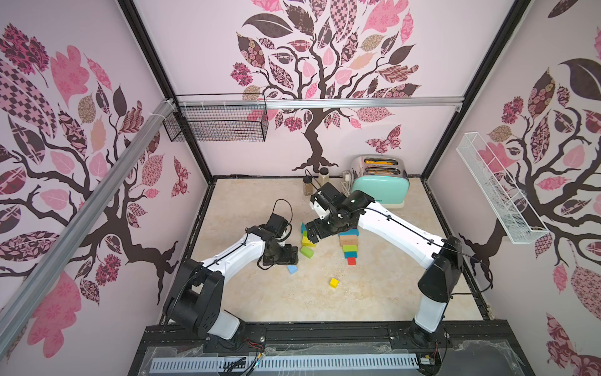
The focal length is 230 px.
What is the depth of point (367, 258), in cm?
93.9
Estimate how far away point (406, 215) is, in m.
1.076
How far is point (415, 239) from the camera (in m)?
0.488
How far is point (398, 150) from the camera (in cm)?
115.8
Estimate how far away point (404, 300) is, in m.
0.837
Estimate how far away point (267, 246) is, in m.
0.649
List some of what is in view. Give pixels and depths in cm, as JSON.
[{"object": "small yellow cube block", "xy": [334, 283], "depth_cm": 85.7}, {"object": "plain wood rectangle block", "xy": [343, 238], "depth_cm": 99.0}, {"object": "printed wood rectangle block", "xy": [343, 241], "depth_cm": 97.8}]
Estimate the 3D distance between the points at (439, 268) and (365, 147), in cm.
81.1
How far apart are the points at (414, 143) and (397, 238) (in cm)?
79.7
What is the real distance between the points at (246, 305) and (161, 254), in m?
0.387
